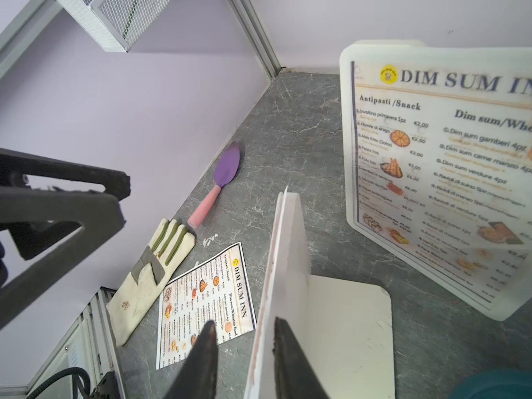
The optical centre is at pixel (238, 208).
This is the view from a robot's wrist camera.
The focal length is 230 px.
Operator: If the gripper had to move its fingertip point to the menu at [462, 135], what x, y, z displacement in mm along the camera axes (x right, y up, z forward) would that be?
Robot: (143, 92, 57)
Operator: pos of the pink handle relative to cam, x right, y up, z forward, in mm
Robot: (-87, -18, 484)
